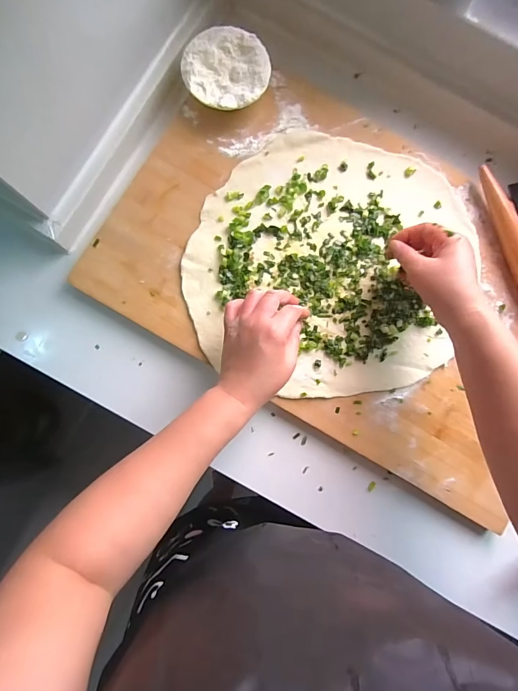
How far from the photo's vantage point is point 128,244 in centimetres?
45.4

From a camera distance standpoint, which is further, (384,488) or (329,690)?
(384,488)

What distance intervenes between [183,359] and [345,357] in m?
0.208

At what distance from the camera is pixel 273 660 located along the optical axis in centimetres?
17.2

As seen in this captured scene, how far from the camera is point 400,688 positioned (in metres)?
0.160

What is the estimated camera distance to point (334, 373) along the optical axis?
0.450 m

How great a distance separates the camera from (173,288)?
0.453 metres

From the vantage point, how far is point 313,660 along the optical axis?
0.172 meters

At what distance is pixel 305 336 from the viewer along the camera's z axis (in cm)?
45.0

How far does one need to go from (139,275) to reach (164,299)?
0.044 meters

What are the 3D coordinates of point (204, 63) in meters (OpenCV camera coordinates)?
(-0.069, -0.358, 0.451)

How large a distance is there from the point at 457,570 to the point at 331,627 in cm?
38.2

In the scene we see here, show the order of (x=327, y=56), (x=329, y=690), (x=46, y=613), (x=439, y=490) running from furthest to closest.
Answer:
(x=327, y=56)
(x=439, y=490)
(x=46, y=613)
(x=329, y=690)

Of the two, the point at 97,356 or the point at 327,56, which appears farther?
the point at 327,56

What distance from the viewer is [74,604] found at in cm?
23.7

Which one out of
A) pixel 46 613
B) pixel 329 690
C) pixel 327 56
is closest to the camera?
pixel 329 690

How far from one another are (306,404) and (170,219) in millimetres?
294

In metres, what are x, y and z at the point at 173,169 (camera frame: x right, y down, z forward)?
(-0.113, -0.234, 0.471)

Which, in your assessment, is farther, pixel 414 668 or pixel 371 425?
pixel 371 425

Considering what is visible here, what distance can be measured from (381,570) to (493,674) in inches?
5.09

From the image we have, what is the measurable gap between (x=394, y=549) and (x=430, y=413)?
18.4 centimetres

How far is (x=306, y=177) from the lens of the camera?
18.49 inches

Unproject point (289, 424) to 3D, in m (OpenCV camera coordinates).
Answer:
(0.040, 0.104, 0.467)
